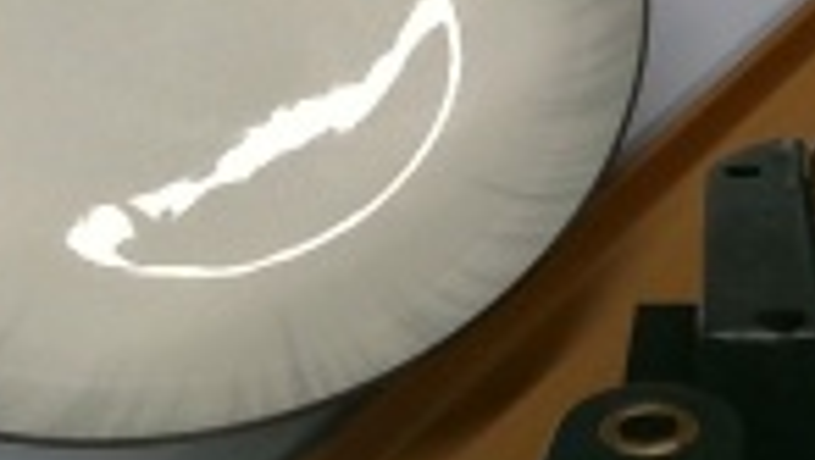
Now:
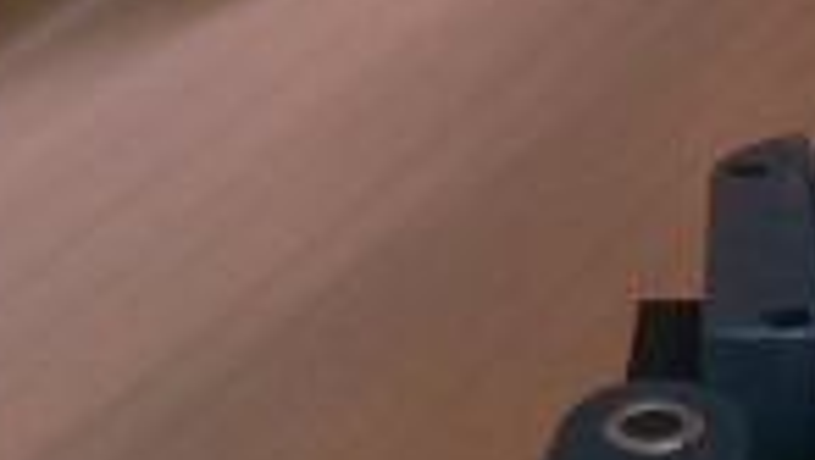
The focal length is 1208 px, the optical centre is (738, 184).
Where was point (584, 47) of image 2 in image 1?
hidden
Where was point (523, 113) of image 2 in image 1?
out of view
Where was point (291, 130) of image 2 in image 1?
out of view
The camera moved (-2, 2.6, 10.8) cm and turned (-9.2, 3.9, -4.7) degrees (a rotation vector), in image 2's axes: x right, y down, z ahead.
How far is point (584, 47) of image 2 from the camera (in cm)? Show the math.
In image 1: hidden, so can't triangulate
Estimated depth ≈ 13.0 cm
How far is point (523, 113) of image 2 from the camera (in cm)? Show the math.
In image 1: out of view, so can't triangulate
Estimated depth ≈ 12.7 cm
